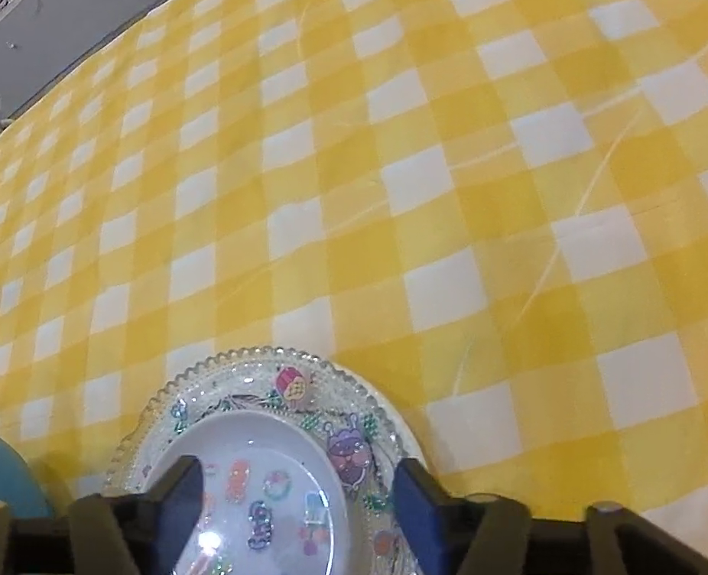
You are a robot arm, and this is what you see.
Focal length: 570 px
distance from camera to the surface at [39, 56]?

It's 61 in away.

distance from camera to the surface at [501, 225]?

It's 9 in away.

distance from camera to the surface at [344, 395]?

It's 8 in away.

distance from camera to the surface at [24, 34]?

It's 58 in away.

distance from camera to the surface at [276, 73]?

It's 13 in away.

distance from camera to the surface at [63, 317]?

It's 13 in away.

